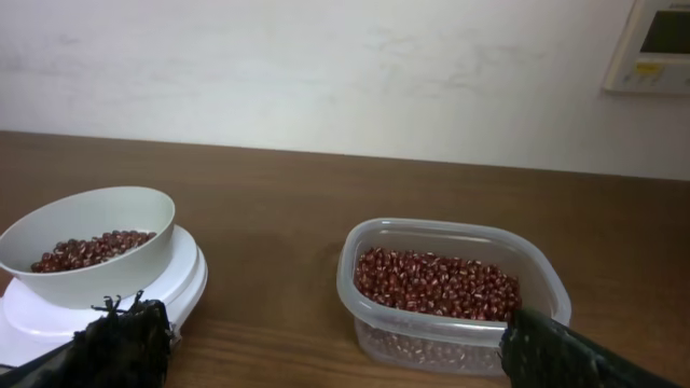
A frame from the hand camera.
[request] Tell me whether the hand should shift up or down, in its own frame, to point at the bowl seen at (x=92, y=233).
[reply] down
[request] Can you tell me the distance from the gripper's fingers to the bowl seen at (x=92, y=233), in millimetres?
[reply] 324
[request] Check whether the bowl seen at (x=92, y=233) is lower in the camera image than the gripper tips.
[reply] no
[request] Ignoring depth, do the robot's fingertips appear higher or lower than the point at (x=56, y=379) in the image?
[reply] higher
